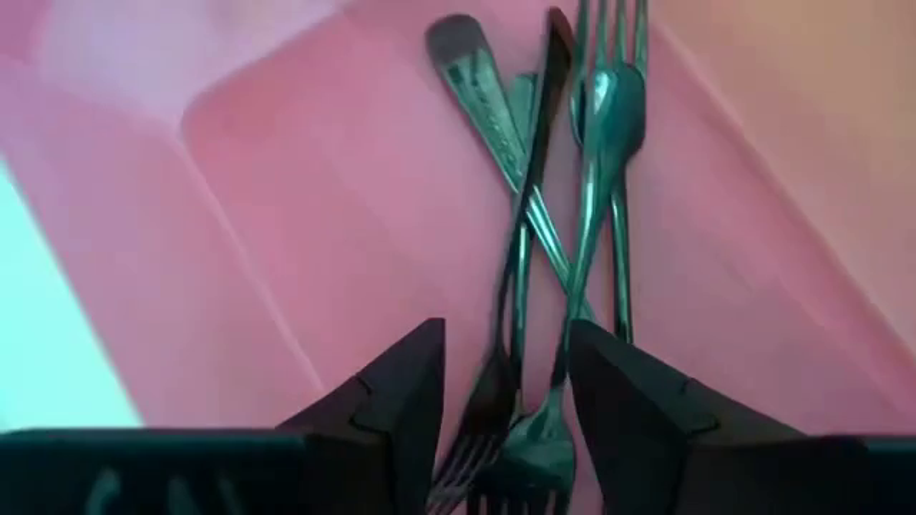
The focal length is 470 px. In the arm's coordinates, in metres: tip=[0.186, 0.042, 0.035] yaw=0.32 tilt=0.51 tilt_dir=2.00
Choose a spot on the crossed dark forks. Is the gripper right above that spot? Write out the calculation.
Crossed dark forks: pixel (551, 245)
Going straight down, the gripper lands at: (503, 337)
Error right in the image ~ 0.016 m
Error up in the image ~ 0.028 m
Image right, in the arm's axes = (cos(yaw), sin(yaw)) = (cos(0.32), sin(0.32)) = (0.949, 0.315)
Image up, in the arm's axes = (-sin(yaw), cos(yaw)) = (-0.315, 0.949)
Move = error right * image right + error up * image up = 0.016 * (0.949, 0.315) + 0.028 * (-0.315, 0.949) = (0.006, 0.032) m
Target = tip + move = (0.186, 0.042) + (0.006, 0.032) = (0.192, 0.074) m
Length of the move = sqrt(0.006**2 + 0.032**2) = 0.033 m
Lined up (within 0.02 m)? 0.033 >= 0.02, so no
